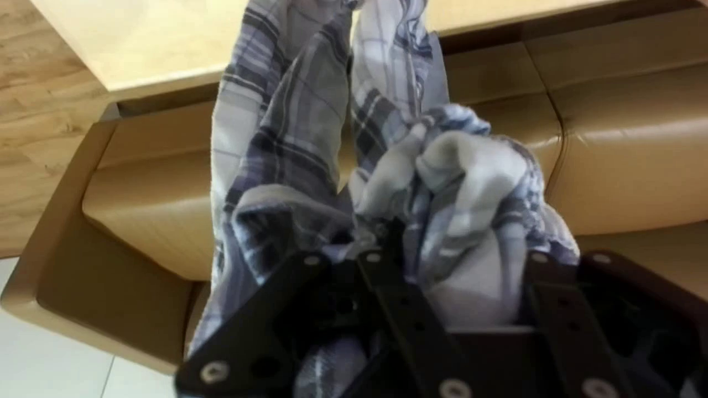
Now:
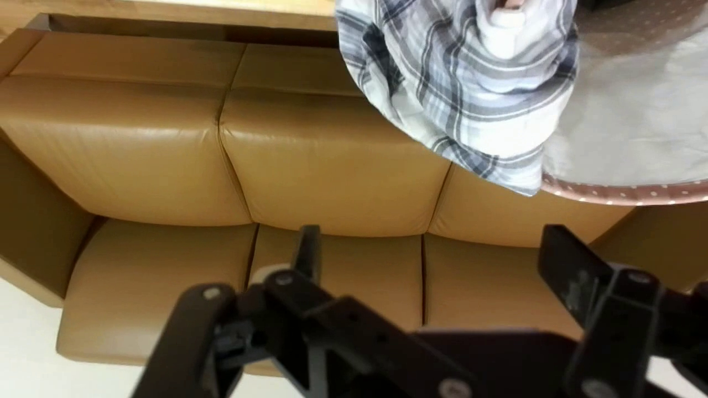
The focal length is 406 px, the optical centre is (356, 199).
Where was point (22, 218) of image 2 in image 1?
[133, 301]
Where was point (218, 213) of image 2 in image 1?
hidden
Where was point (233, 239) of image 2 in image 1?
hidden
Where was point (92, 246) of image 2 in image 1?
[197, 312]
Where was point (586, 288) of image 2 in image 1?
on the gripper
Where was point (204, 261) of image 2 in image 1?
hidden
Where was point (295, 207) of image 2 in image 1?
hidden
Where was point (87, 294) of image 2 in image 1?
hidden
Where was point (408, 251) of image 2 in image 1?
hidden
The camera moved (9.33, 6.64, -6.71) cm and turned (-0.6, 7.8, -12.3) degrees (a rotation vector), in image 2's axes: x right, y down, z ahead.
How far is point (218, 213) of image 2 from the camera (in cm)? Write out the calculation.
Same point in image 1: hidden, so can't triangulate
Estimated depth ≈ 123.2 cm
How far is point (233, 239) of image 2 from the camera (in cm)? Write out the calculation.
Same point in image 1: hidden, so can't triangulate
Estimated depth ≈ 130.4 cm
